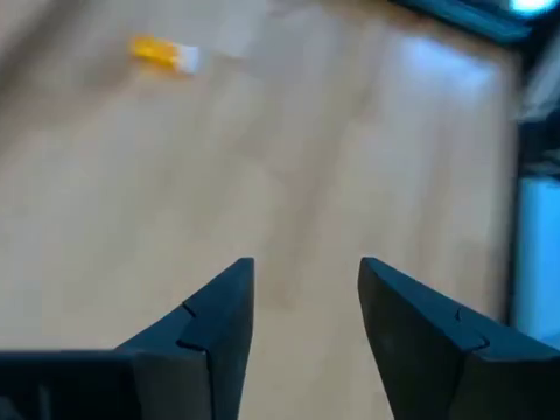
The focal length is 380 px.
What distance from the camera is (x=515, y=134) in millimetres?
480

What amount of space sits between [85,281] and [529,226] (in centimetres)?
44.4

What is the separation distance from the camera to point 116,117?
371 millimetres

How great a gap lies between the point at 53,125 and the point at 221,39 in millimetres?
210

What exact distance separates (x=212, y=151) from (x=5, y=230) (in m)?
0.193

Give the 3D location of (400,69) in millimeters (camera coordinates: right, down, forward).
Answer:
(153, -179, 485)

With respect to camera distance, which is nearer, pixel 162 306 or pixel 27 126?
pixel 162 306

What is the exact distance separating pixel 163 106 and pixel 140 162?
0.230 feet

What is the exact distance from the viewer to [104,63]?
394mm

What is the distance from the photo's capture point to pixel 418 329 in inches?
2.82

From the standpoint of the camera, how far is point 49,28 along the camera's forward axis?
0.397 metres

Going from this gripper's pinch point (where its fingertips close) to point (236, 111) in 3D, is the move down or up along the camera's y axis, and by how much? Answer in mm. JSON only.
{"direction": "up", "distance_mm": 126}

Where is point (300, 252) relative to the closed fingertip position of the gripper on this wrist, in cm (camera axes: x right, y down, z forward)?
(1.2, 2.0, 24.6)

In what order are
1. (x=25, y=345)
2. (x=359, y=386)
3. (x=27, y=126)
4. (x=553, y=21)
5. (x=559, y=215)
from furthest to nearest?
(x=559, y=215)
(x=553, y=21)
(x=27, y=126)
(x=359, y=386)
(x=25, y=345)

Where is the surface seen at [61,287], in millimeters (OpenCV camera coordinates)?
(-177, 63, 298)

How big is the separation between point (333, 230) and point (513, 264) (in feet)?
0.637

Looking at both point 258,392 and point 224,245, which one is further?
point 224,245

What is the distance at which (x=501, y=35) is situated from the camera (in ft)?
1.758

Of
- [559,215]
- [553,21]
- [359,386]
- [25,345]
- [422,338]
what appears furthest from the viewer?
[559,215]

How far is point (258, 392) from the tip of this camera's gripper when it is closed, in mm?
228

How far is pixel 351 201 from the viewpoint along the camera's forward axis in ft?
1.279

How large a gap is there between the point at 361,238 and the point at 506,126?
0.269m

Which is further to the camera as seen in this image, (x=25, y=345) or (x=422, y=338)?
(x=25, y=345)

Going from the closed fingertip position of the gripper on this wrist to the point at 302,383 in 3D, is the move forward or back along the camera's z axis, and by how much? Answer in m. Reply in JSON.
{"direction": "forward", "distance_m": 0.199}

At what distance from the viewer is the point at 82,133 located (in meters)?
0.357

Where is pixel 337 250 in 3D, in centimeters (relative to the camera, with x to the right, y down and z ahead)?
(5.5, 3.9, 36.4)

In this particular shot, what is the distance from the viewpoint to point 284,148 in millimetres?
398
